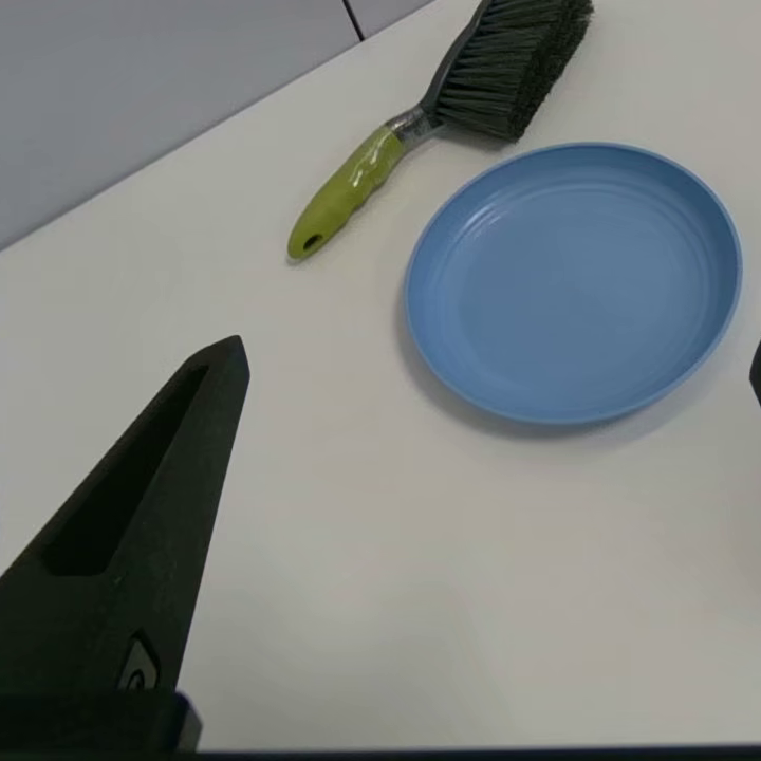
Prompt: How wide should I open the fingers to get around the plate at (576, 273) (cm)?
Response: ~19.7 cm.

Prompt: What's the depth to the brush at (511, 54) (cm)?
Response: ~47.9 cm.

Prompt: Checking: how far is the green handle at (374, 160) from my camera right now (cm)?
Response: ~49.0 cm.

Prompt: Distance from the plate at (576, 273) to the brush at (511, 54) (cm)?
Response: ~17.7 cm.

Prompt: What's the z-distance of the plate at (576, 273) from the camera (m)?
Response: ~0.424 m.

